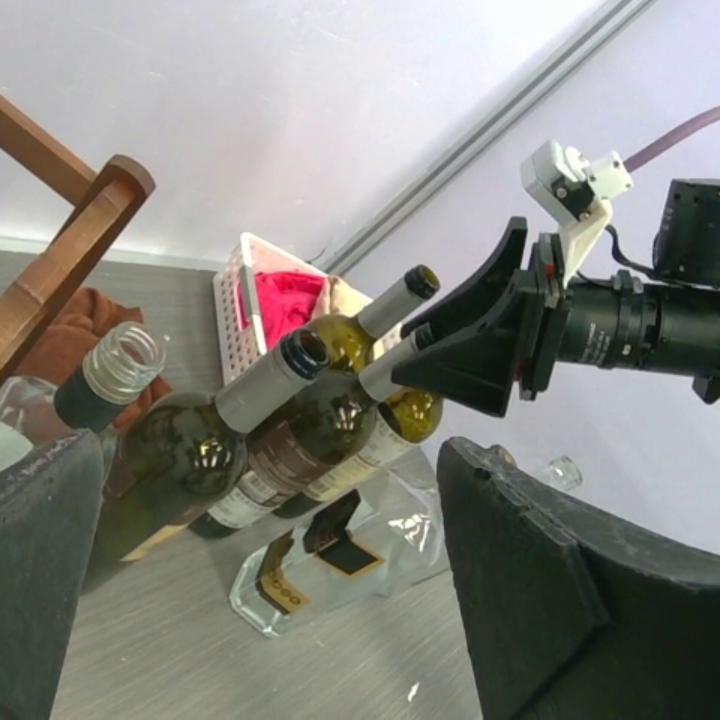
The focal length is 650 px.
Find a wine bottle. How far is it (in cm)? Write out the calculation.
Position in the image: (177, 468)
Opposite edges: (158, 404), (225, 494)
Size in the image = √((225 − 158)² + (494 − 404)²) = 112 px
Physical size ≈ 6.8 cm
Depth = focal length × physical size / size in the image = 650 × 6.8 / 112 = 39.5 cm
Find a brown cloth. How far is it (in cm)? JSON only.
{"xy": [89, 315], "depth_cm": 63.2}
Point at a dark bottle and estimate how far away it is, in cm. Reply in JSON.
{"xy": [350, 333], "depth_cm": 55.3}
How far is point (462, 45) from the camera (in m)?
0.748
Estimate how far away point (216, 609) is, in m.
0.567
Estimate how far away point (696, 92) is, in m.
0.759
